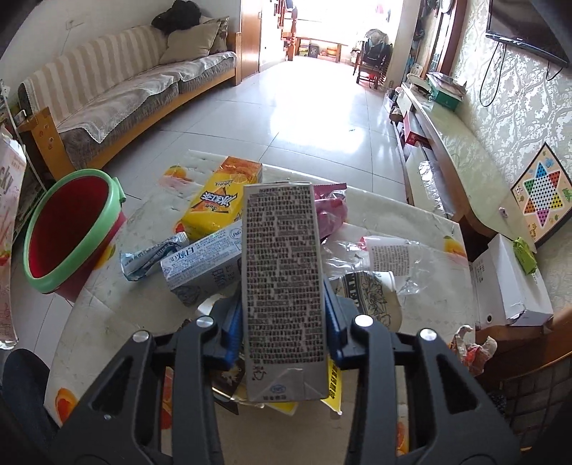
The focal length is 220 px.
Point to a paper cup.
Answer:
[368, 297]

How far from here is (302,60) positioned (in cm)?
309.2

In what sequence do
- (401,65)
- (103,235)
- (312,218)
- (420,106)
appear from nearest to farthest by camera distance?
(312,218) < (103,235) < (420,106) < (401,65)

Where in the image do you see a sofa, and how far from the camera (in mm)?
(125, 100), 781 mm

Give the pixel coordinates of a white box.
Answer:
[507,286]

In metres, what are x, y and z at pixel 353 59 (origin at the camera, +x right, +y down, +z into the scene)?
(1.332, -3.188, 3.224)

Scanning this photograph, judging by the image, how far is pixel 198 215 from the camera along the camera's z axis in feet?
0.776

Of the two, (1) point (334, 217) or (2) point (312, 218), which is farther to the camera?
(1) point (334, 217)

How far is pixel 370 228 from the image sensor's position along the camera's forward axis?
294 millimetres

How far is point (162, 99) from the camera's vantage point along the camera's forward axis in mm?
1020

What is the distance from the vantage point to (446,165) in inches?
24.28

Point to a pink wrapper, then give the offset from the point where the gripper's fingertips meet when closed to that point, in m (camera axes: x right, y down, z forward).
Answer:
[330,211], offset (0.047, -0.050, 0.098)

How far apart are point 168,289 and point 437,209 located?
779mm

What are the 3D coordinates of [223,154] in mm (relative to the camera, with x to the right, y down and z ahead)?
(-323, -372, 1104)

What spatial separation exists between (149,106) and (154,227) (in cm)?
112.8

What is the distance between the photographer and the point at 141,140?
46.52 inches

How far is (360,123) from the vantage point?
1.522 meters

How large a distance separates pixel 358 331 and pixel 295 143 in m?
1.261

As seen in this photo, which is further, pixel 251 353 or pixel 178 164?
pixel 178 164

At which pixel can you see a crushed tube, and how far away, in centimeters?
(150, 254), 21.3 centimeters

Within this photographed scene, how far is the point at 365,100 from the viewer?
1941 millimetres

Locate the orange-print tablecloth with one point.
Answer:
[93,322]

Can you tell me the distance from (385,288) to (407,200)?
1004 millimetres
